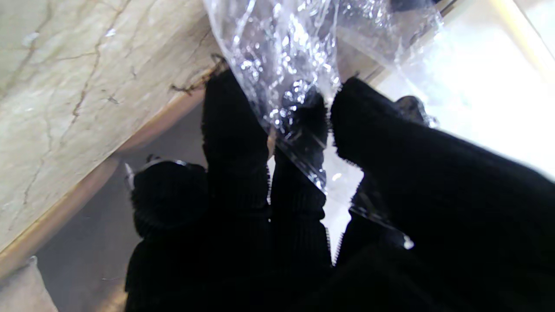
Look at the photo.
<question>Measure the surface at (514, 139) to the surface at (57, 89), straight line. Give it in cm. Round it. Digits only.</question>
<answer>120</answer>
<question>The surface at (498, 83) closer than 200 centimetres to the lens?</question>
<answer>yes</answer>
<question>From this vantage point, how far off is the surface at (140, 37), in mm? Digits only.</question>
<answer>232</answer>
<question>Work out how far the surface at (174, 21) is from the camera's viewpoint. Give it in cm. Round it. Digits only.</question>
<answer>25</answer>
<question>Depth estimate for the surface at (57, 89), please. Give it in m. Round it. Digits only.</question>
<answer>0.20</answer>
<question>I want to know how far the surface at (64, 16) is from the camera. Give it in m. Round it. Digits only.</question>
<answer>0.15</answer>
